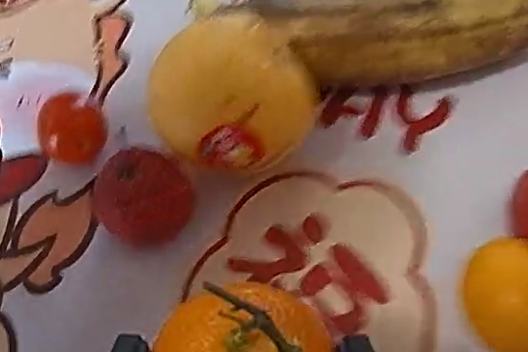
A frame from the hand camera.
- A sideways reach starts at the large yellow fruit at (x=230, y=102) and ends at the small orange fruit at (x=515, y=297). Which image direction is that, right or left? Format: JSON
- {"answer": "right"}
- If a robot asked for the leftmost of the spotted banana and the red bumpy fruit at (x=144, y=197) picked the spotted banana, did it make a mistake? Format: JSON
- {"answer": "yes"}
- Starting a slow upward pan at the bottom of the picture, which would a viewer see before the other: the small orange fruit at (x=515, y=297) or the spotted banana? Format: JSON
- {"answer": "the small orange fruit"}
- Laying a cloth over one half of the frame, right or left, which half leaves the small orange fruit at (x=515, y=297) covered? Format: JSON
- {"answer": "right"}
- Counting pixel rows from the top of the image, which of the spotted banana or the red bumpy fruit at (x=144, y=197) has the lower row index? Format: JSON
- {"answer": "the spotted banana"}
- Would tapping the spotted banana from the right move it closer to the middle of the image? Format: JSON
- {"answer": "yes"}
